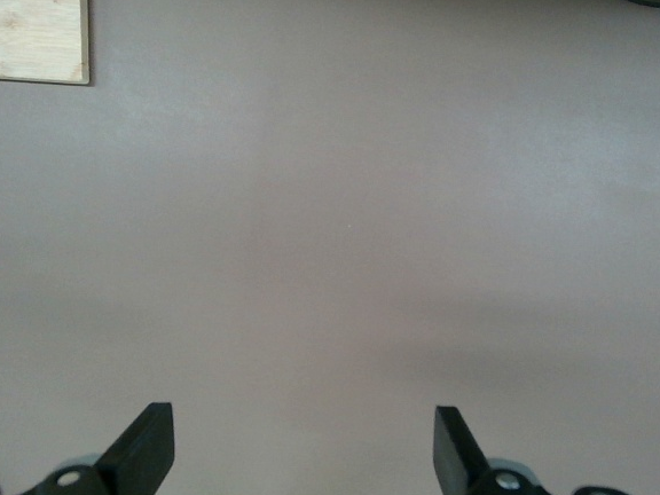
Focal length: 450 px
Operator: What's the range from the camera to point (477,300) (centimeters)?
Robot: 61.0 cm
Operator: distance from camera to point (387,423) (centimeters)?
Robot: 63.6 cm
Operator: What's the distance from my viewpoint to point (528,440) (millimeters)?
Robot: 642 mm
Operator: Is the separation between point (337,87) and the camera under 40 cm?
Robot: no
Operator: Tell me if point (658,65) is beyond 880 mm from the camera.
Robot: no
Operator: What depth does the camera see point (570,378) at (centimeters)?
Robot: 62.8 cm
